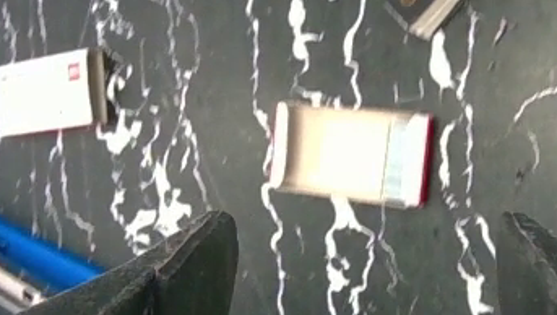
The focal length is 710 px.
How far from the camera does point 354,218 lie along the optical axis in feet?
1.039

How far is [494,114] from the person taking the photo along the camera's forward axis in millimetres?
282

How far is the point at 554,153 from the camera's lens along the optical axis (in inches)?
10.58

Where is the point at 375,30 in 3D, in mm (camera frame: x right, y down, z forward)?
(44, -57, 311)

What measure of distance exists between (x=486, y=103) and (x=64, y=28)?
0.245m

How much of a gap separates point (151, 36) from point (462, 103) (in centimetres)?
17.2

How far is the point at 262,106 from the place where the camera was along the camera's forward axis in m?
0.343

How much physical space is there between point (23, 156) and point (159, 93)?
0.103 metres

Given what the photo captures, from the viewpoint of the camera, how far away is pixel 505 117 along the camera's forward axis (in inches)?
11.00

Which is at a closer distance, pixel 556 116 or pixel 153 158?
pixel 556 116

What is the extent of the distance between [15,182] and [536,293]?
380 mm

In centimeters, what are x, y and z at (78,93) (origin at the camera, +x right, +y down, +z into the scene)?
(-10.2, -3.4, 39.0)

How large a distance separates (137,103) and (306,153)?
10.7 cm

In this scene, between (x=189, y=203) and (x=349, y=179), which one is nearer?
(x=349, y=179)

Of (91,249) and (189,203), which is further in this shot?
(91,249)

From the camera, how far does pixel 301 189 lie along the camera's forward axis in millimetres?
322

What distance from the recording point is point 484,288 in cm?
28.5

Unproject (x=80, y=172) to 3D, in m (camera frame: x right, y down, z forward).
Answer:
(-0.105, 0.008, 0.405)

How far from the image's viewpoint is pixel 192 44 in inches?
14.38

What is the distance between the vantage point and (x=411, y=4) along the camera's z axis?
0.920 feet

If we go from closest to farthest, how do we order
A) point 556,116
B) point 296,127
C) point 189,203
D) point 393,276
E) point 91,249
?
point 556,116 < point 393,276 < point 296,127 < point 189,203 < point 91,249

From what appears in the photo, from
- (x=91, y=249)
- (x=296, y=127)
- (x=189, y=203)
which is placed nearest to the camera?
(x=296, y=127)

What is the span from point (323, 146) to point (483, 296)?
0.317 feet
